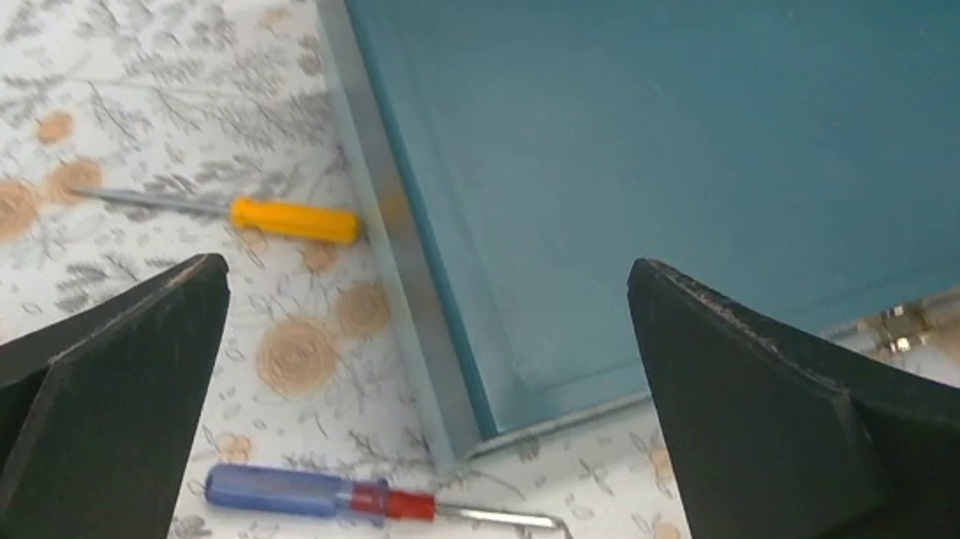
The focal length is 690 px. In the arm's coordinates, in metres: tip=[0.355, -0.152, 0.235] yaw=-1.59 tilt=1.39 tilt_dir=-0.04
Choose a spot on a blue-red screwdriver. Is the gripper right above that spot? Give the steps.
Blue-red screwdriver: at (324, 494)
Going straight down, the gripper lands at: (387, 441)
Error right in the picture ≈ -0.028 m
Error up in the picture ≈ -0.026 m
Picture right, in the arm's axes = (cos(yaw), sin(yaw)) = (cos(-1.59), sin(-1.59)) = (-0.019, -1.000)
Picture up, in the arm's axes = (-sin(yaw), cos(yaw)) = (1.000, -0.019)
Move = error right · picture right + error up · picture up = -0.028 · (-0.019, -1.000) + (-0.026) · (1.000, -0.019) = (-0.025, 0.028) m
Target = tip + move = (0.355, -0.152) + (-0.025, 0.028) = (0.330, -0.124) m
Length of the move = √((-0.025)² + 0.028²) = 0.038 m
Lined up (within 0.02 m)? 0.038 ≥ 0.02, so no
